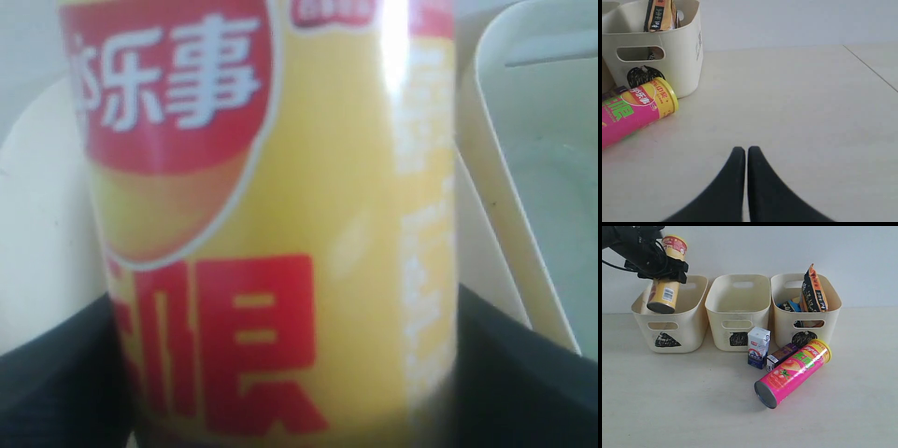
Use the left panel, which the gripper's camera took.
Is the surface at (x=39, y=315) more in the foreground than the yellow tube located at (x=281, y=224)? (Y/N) N
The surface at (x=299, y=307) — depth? About 6.4 centimeters from the camera.
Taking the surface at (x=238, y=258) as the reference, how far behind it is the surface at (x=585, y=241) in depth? Estimated 27.1 centimeters.
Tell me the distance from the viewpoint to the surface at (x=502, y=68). It's 29.1 centimeters away.
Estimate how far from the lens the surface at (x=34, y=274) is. Around 19.1 centimeters.
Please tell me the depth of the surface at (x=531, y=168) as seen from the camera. Roughly 35.5 centimeters.
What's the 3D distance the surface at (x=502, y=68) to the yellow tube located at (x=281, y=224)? approx 27.8 centimeters
